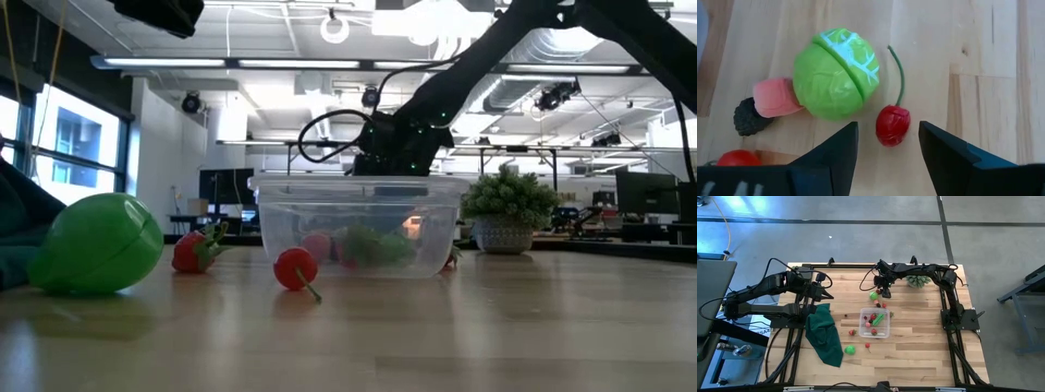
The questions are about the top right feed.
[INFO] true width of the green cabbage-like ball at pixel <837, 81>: 4.6 cm
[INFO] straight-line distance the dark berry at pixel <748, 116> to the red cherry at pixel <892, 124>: 9.4 cm
